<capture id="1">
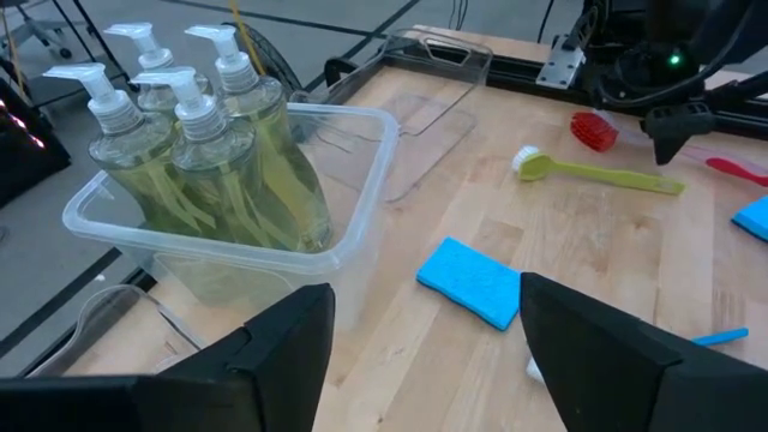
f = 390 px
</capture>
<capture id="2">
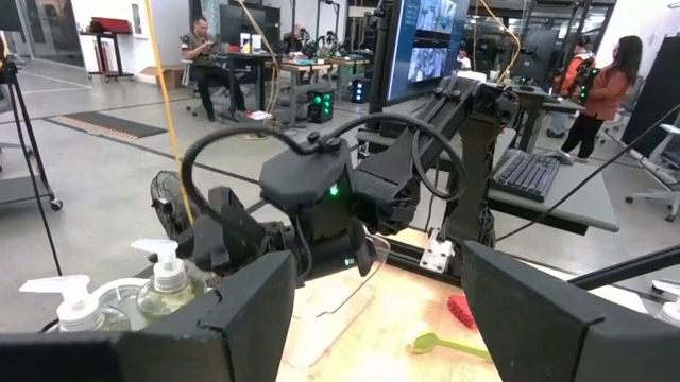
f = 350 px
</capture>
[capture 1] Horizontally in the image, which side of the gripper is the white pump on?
left
